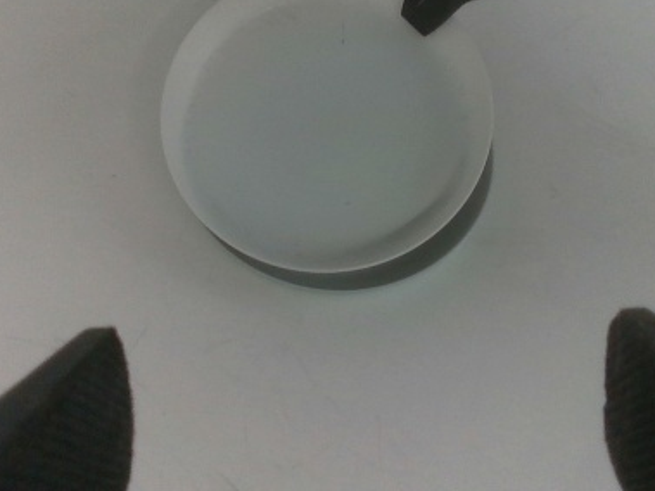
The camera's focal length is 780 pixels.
Along where the gripper points, the separation between its tips and the white bowl at x=322, y=128 is 37.8 cm.
To line up with the white bowl at x=322, y=128, the gripper must shift left.
